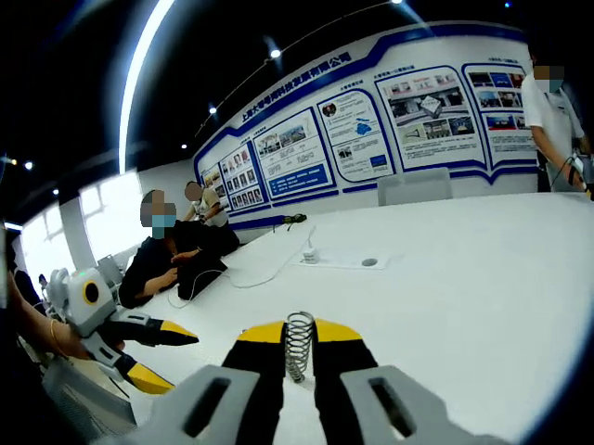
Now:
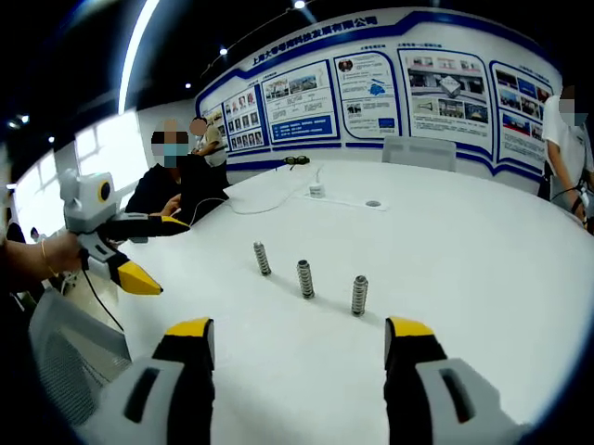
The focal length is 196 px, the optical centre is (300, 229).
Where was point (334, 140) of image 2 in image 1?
[331, 188]
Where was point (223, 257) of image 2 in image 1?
[220, 337]
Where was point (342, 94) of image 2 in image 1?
[330, 139]
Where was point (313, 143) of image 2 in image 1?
[311, 194]
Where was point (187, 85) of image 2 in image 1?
[184, 146]
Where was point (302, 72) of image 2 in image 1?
[289, 124]
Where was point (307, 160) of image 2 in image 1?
[304, 217]
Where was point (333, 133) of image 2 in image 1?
[329, 182]
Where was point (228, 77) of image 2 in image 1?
[221, 136]
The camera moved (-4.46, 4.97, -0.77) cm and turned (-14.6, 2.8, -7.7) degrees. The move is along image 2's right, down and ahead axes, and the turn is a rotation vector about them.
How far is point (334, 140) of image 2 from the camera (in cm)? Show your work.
Match in image 1: (331, 188)
Lens distortion: too large to triangulate
Depth by eye: about 223.0 cm
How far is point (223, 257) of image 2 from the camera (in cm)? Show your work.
Match in image 1: (220, 337)
Lens distortion: too large to triangulate
Depth by eye: about 36.5 cm
